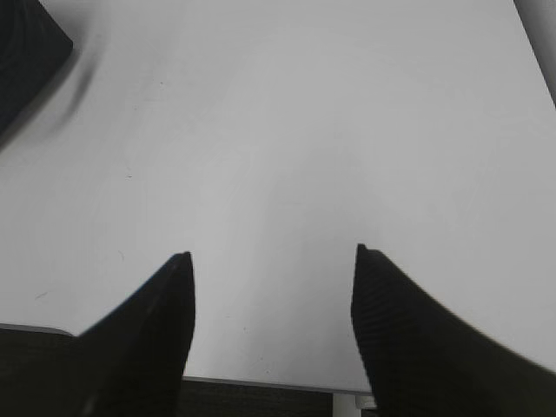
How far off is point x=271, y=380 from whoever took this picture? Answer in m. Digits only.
0.31
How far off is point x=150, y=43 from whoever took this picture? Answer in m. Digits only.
0.52
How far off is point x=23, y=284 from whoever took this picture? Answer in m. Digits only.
0.34
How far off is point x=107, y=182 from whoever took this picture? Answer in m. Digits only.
0.40
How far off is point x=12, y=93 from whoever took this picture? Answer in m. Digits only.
0.39
